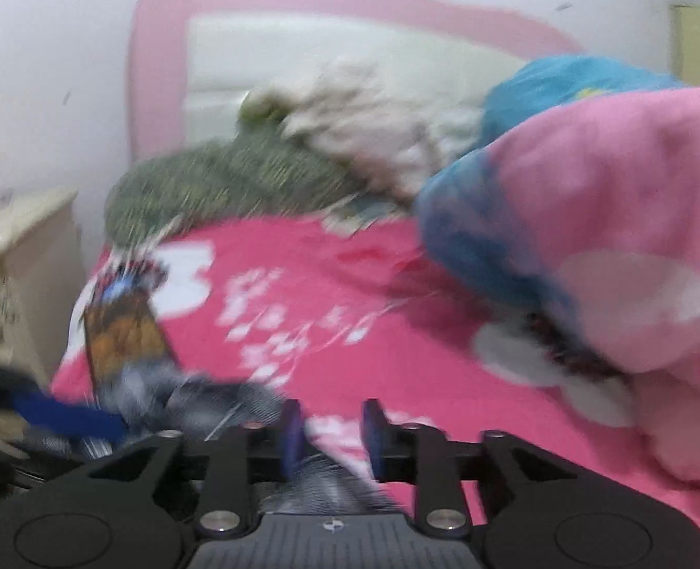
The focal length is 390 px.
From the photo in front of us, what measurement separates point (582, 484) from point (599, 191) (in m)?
0.20

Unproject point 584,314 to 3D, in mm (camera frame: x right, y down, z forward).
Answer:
(179, 19, 256)

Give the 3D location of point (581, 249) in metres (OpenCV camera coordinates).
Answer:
(0.158, -0.027, 0.231)

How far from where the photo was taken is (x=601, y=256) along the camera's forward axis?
219 mm

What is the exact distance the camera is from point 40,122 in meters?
0.63

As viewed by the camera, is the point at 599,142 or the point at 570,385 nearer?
the point at 599,142

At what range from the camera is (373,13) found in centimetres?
74.0

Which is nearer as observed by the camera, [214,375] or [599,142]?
[599,142]

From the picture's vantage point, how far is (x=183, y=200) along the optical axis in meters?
0.54

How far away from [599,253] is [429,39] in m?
0.82

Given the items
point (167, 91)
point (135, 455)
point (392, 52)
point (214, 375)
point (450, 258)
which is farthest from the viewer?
point (392, 52)

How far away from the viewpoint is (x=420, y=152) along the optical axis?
22.92 inches

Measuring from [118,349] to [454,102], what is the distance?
89.9 centimetres

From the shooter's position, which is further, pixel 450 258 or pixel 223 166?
pixel 223 166

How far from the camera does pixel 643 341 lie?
206 millimetres

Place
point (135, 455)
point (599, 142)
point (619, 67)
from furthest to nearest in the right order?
point (619, 67)
point (599, 142)
point (135, 455)

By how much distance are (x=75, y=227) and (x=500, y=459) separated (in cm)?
95.1

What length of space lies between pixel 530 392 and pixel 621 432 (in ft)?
0.29

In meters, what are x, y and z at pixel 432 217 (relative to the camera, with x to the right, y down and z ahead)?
(0.067, -0.056, 0.311)

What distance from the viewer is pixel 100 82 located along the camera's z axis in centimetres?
65.6

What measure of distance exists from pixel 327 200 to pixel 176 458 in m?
0.58

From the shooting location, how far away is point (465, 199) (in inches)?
10.79

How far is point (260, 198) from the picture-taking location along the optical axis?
23.06 inches
